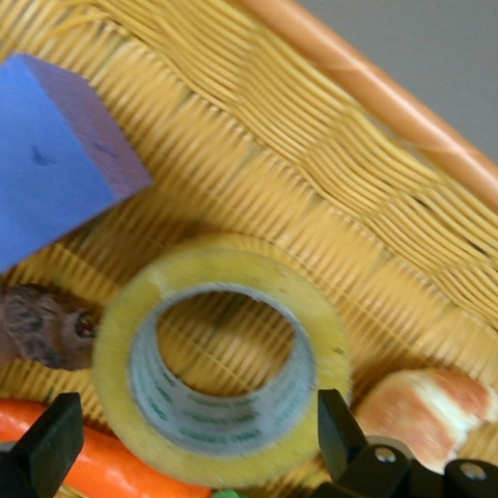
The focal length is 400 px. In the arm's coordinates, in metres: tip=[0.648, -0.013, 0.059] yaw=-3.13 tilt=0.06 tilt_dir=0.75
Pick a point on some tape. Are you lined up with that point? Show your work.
Tape: at (220, 358)
Going straight down, the gripper lands at: (211, 344)
Gap right in the picture ≈ 0.005 m
Gap up in the picture ≈ -0.008 m
Picture right, in the arm's axes = (cos(yaw), sin(yaw)) = (cos(-3.13), sin(-3.13)) = (-1.000, -0.012)
Picture up, in the arm's axes = (-sin(yaw), cos(yaw)) = (0.012, -1.000)
Move = gap right × picture right + gap up × picture up = 0.005 × (-1.000, -0.012) + (-0.008) × (0.012, -1.000) = (-0.005, 0.008) m
Target = tip + move = (0.648, -0.013) + (-0.005, 0.008) = (0.643, -0.005) m
Length of the move = √((-0.005)² + 0.008²) = 0.009 m
Lined up (within 0.02 m)? 0.009 < 0.02, so yes
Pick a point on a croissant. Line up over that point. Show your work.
Croissant: at (427, 408)
Going straight down, the gripper lands at: (211, 344)
Gap right in the picture ≈ 0.104 m
Gap up in the picture ≈ -0.019 m
Picture right, in the arm's axes = (cos(yaw), sin(yaw)) = (cos(-3.13), sin(-3.13)) = (-1.000, -0.012)
Picture up, in the arm's axes = (-sin(yaw), cos(yaw)) = (0.012, -1.000)
Move = gap right × picture right + gap up × picture up = 0.104 × (-1.000, -0.012) + (-0.019) × (0.012, -1.000) = (-0.104, 0.018) m
Target = tip + move = (0.648, -0.013) + (-0.104, 0.018) = (0.544, 0.005) m
Length of the move = √((-0.104)² + 0.018²) = 0.106 m
Lined up already (within 0.02 m)? 0.106 ≥ 0.02, so no
